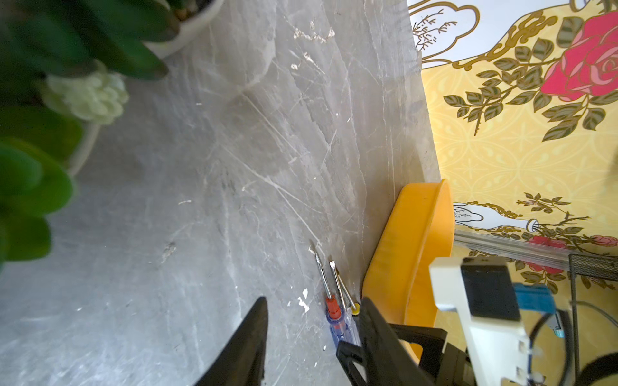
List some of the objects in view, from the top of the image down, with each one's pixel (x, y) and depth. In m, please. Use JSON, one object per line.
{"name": "white flower", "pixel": [98, 97], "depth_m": 0.065}
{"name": "orange plastic container", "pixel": [419, 229], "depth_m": 0.296}

